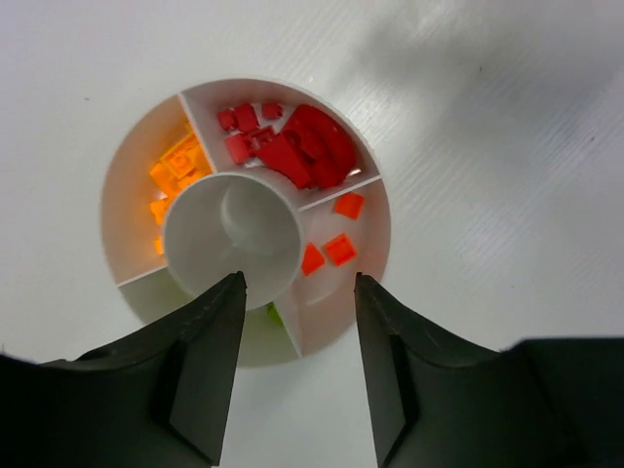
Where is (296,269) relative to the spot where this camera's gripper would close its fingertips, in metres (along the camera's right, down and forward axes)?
(-0.001, -0.003, 0.017)

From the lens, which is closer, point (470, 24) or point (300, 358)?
point (300, 358)

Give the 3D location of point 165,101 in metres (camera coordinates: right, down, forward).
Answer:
(-0.070, -0.062, 0.178)

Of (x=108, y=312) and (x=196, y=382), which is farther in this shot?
(x=108, y=312)

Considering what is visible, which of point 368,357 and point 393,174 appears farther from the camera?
point 393,174

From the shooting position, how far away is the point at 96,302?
0.974ft

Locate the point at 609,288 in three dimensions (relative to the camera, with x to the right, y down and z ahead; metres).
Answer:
(0.223, 0.041, 0.286)

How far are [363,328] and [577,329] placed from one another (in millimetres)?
258

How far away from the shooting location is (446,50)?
256mm

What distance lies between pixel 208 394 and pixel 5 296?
0.30 m

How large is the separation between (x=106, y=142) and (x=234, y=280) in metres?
0.20

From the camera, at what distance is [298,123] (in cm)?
21.9

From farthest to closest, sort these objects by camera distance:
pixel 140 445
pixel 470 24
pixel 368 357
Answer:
pixel 470 24, pixel 368 357, pixel 140 445

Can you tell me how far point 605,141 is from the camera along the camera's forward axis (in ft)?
0.87

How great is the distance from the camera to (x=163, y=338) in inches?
3.30

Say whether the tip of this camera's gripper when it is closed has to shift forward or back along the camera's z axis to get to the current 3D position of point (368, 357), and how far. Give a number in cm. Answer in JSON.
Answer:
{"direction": "back", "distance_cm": 3.9}

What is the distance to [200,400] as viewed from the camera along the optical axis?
92 millimetres

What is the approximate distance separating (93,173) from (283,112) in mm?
152

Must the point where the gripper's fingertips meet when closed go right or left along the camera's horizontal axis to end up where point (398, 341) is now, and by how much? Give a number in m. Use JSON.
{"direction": "right", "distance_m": 0.024}

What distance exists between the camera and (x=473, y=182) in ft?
0.89

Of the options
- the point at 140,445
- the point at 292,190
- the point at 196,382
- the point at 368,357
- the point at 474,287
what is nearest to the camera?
the point at 140,445

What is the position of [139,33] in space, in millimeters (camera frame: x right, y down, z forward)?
(-120, -137, 258)

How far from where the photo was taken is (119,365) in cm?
6.3

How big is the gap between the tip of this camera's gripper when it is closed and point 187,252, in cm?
6.2

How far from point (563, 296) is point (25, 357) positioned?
1.405 ft

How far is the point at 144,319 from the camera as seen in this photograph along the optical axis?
0.656ft

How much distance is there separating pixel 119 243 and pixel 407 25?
22.6 cm
